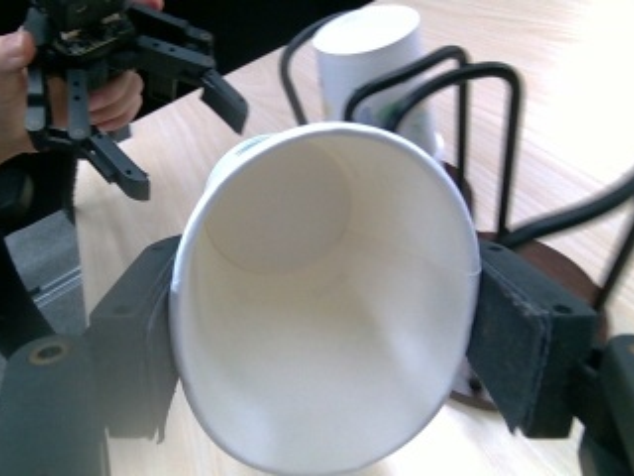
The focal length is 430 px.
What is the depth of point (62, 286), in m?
1.47
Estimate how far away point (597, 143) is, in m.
0.30
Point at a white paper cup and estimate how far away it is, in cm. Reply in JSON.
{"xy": [323, 282], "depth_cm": 14.6}
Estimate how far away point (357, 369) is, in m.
0.11
